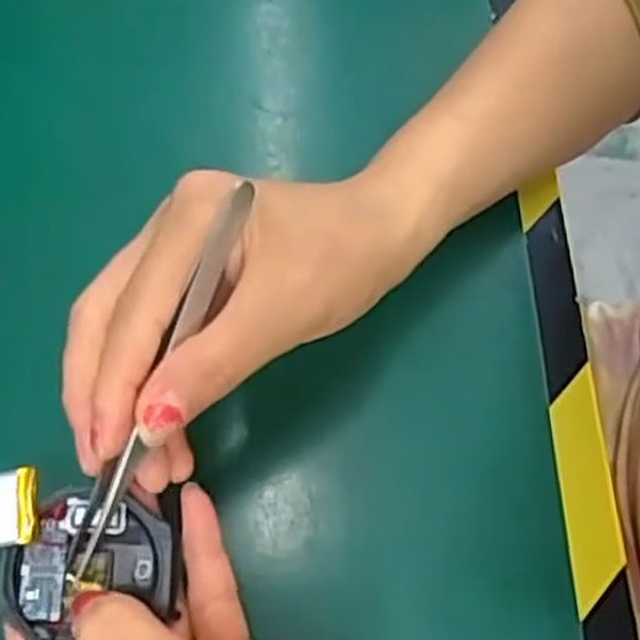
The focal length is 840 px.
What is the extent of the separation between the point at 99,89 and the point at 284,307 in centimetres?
20.1

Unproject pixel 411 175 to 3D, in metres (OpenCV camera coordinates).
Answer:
(0.031, -0.050, 0.287)

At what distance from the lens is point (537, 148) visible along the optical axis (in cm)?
32.8

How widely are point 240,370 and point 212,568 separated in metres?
0.06

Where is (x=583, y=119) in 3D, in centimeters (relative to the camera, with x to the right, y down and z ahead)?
(10.5, -8.1, 34.0)

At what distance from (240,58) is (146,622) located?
0.26 metres

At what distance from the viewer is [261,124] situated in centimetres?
37.7

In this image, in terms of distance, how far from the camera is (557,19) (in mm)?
332

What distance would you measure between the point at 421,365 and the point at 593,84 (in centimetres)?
13.0

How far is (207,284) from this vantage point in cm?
24.4

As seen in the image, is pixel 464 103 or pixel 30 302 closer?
pixel 464 103

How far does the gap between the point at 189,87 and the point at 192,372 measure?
7.88 inches

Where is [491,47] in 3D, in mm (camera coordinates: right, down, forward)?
(68, -109, 334)

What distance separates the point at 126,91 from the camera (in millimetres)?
388

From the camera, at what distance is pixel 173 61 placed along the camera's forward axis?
15.54 inches

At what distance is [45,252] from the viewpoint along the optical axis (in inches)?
13.75

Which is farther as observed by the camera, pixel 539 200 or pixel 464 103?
pixel 539 200

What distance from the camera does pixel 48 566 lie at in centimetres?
25.0

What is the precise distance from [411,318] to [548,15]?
133 mm

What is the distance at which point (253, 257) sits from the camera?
0.24 meters
